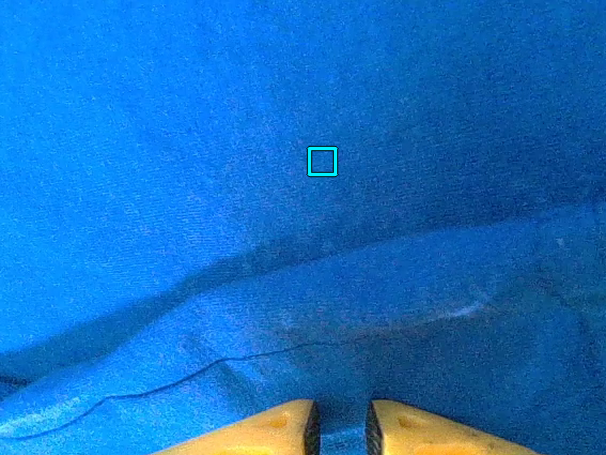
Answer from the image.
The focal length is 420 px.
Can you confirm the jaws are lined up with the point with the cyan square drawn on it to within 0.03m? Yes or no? no
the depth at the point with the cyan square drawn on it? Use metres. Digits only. 0.079
